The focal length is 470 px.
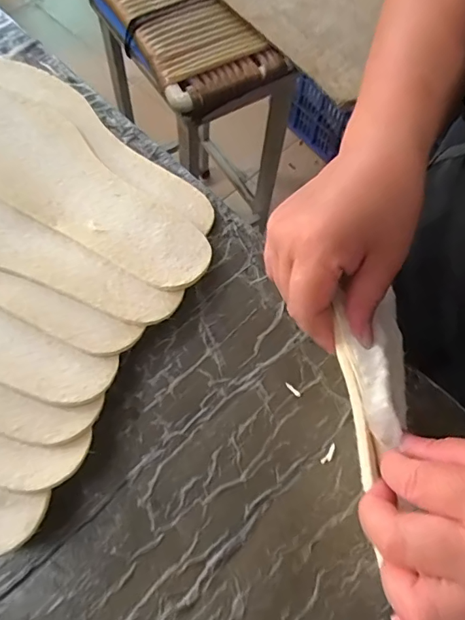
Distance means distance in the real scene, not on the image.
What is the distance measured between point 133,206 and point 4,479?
0.213 meters

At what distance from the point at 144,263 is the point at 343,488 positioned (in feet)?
0.694

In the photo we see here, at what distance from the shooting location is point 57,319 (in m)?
0.328

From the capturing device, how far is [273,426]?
32.8 centimetres

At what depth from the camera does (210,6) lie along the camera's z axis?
31.37 inches

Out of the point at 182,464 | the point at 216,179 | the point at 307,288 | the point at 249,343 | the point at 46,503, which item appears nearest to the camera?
the point at 307,288

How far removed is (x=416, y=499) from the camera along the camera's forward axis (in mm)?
210

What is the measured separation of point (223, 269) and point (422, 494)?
22.2cm

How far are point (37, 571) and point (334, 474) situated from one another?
7.84 inches

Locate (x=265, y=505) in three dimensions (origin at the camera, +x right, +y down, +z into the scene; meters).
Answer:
(0.022, 0.131, 0.308)

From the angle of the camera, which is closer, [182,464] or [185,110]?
[182,464]

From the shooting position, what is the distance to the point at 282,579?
0.291 m

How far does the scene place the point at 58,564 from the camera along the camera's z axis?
0.292 meters

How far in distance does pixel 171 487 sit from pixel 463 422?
0.700ft

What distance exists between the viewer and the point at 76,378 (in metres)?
0.312

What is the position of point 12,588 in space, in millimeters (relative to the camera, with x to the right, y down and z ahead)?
(-135, 171, 284)

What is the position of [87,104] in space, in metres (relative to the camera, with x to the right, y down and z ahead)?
(-0.128, -0.180, 0.427)

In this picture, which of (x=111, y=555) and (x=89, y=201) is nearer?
(x=111, y=555)

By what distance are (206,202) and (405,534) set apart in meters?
0.286

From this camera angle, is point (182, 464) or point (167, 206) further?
point (167, 206)

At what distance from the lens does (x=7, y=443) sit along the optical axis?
0.291 m

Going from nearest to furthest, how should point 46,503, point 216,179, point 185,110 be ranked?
point 46,503 < point 185,110 < point 216,179

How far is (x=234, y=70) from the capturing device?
2.432ft
